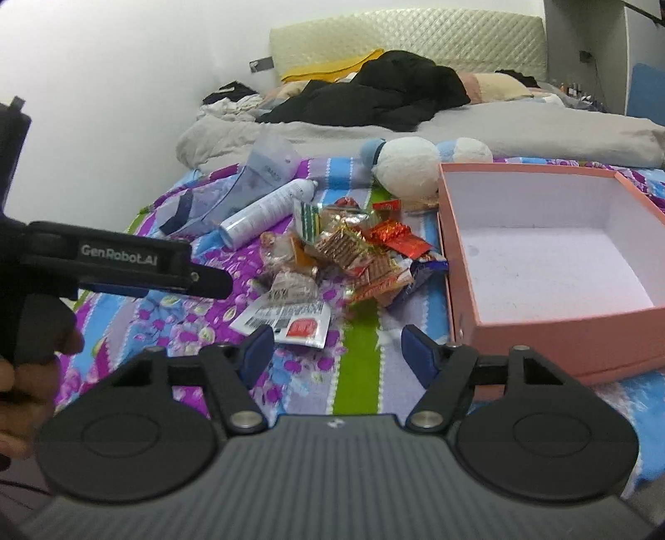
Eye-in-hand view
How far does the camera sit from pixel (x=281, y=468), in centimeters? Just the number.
4.3
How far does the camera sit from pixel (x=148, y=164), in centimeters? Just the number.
130.4
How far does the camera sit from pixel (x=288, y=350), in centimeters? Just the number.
33.4
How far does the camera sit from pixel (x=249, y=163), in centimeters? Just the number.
53.7
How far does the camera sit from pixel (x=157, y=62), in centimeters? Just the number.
124.3
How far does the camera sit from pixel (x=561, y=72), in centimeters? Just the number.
138.5
